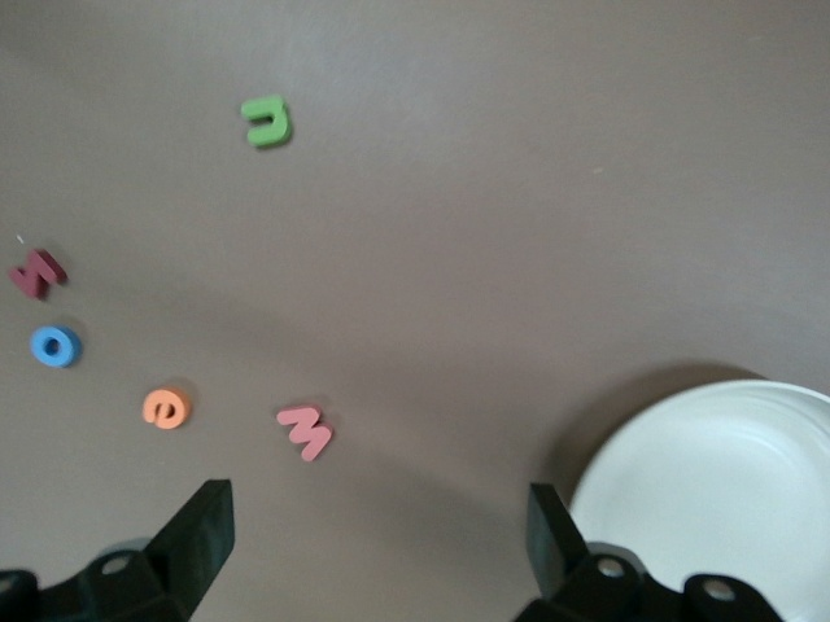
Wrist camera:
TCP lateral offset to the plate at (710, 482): right 19.3 cm
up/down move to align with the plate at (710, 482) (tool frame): down 6.2 cm
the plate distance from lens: 30.8 cm
